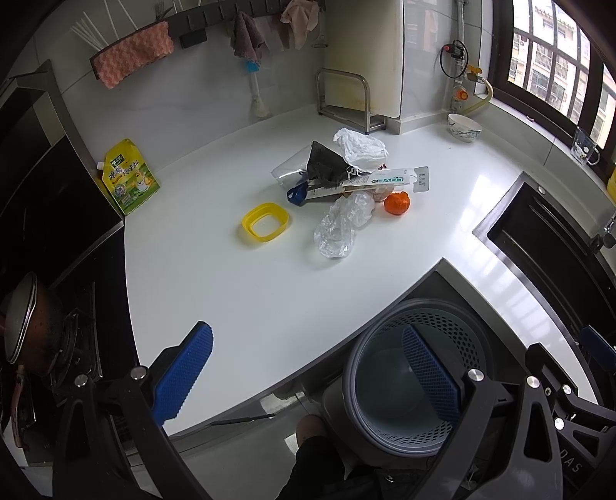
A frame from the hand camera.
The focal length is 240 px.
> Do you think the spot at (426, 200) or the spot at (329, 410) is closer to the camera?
the spot at (426, 200)
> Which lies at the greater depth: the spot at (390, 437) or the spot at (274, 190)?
the spot at (274, 190)
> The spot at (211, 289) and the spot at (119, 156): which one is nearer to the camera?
the spot at (211, 289)
